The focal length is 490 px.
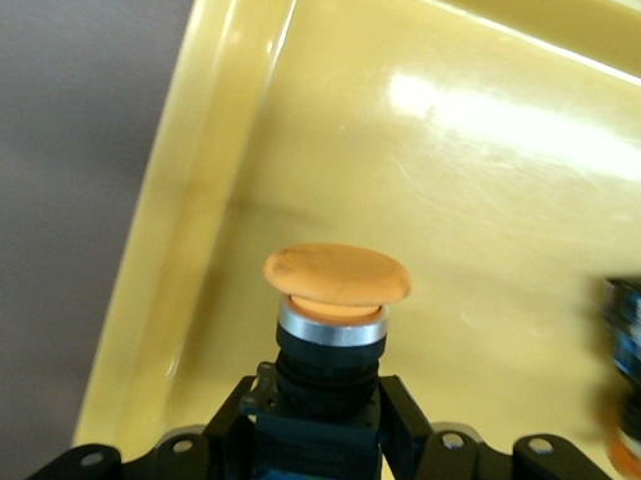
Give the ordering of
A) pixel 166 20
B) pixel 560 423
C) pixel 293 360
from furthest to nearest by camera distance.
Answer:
pixel 560 423, pixel 166 20, pixel 293 360

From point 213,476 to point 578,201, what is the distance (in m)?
0.17

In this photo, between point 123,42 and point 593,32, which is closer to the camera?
point 593,32

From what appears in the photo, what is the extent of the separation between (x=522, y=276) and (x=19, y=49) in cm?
22.2

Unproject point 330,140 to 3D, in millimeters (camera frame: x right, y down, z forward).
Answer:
(4, -39, 193)

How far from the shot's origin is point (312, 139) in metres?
0.19

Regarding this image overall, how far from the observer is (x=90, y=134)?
202 millimetres

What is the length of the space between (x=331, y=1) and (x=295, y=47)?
2.2 centimetres

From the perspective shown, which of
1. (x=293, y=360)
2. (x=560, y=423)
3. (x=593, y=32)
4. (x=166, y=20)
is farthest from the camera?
(x=560, y=423)

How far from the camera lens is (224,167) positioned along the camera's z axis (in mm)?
194

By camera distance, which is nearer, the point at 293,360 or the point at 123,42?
the point at 293,360

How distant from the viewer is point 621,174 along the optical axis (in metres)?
0.19

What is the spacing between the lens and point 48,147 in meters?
0.20

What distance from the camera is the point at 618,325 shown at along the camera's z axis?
0.18m

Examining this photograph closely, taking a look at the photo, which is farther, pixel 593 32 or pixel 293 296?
pixel 593 32

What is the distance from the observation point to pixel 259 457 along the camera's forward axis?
124 millimetres

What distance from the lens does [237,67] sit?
0.18 metres

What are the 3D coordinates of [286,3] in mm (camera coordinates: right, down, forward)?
(-13, -90, 182)

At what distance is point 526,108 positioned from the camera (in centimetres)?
18.4

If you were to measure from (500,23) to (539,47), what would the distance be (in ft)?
0.06

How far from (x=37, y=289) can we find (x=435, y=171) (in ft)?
0.58

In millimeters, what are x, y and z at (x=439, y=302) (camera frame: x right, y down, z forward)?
(50, 26, 204)

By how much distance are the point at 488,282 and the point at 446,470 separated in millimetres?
111
